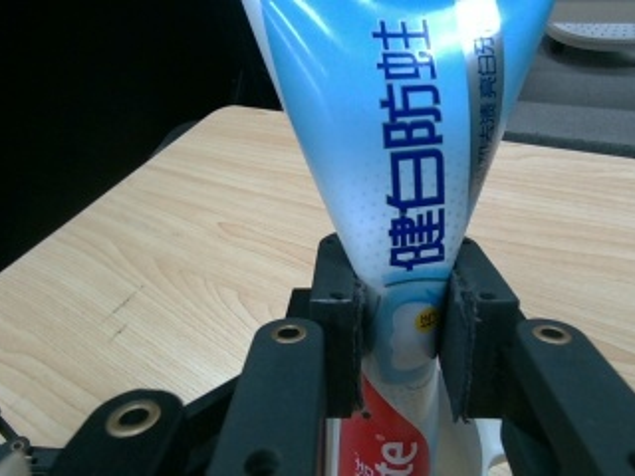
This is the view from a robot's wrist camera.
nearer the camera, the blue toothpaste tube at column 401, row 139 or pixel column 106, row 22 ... blue toothpaste tube at column 401, row 139
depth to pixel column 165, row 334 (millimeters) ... 309
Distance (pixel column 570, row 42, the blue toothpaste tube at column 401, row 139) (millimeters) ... 1862
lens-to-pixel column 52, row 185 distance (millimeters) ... 1263
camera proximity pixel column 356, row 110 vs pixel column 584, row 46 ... pixel column 356, row 110
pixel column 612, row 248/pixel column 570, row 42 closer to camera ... pixel column 612, row 248
